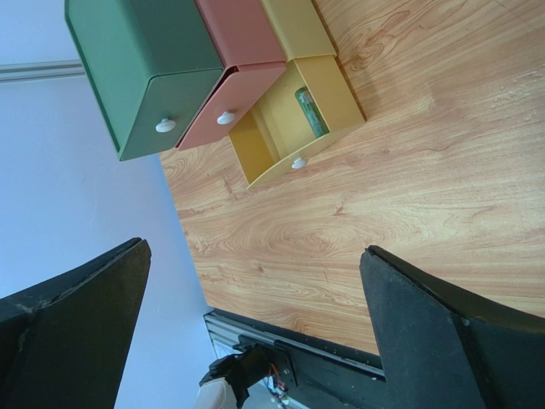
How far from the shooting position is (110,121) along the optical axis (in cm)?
42.5

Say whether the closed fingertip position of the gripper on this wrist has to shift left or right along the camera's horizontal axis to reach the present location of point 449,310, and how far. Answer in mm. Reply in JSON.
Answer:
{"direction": "right", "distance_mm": 46}

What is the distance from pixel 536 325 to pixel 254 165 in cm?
47.6

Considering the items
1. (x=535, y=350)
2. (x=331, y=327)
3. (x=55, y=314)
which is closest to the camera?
(x=535, y=350)

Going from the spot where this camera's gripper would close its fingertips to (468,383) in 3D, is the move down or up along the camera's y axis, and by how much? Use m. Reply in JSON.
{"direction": "down", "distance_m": 0.018}

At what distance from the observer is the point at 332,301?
21.56 inches

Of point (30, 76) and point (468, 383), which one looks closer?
point (468, 383)

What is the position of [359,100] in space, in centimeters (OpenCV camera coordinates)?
(9.5, -11.4, 40.7)

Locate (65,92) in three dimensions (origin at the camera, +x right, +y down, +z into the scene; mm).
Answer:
(-520, -282, 888)

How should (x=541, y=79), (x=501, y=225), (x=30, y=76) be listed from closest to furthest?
(x=541, y=79) < (x=501, y=225) < (x=30, y=76)

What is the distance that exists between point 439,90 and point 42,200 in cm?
87.2

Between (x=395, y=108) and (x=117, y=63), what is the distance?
0.916 ft

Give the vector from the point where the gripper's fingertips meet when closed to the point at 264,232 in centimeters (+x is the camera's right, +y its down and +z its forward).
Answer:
(-0.6, 3.2, 49.5)

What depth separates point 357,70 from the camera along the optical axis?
396 millimetres

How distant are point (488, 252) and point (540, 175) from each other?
0.274ft

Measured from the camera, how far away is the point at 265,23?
0.362 m

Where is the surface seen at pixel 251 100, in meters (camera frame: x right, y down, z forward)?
(-0.024, -0.117, 0.413)

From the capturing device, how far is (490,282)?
0.349 meters

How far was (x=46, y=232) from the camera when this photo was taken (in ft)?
2.767

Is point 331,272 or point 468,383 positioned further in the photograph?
point 331,272

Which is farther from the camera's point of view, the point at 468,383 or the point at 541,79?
the point at 541,79

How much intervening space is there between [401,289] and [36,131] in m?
0.982

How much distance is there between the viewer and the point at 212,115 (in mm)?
408

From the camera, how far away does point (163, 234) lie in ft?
3.208

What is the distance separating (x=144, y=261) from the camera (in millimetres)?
140

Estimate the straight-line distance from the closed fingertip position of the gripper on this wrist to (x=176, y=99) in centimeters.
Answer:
24.0

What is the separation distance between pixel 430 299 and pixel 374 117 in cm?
33.8
